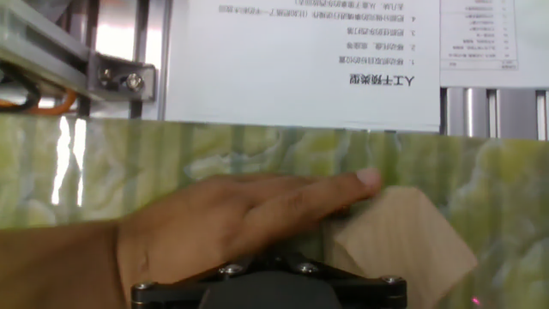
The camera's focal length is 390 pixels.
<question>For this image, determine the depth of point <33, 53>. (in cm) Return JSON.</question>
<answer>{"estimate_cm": 20.6}</answer>
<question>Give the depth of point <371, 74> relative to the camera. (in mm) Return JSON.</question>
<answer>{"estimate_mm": 306}</answer>
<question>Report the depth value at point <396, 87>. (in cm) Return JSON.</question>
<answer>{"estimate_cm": 30.5}</answer>
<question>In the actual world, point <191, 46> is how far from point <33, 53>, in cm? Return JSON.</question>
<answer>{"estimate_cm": 12.1}</answer>
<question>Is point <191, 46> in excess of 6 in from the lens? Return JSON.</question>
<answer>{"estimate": true}</answer>
